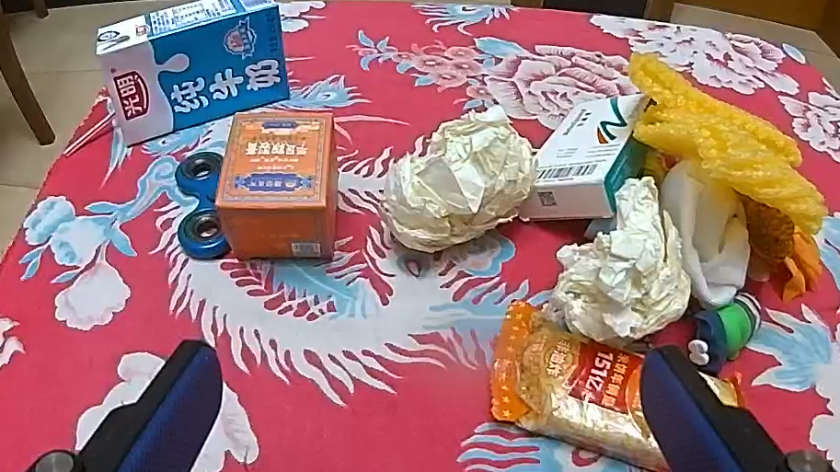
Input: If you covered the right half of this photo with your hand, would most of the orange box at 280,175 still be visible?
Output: Yes
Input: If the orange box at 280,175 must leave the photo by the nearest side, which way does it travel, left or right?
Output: Left
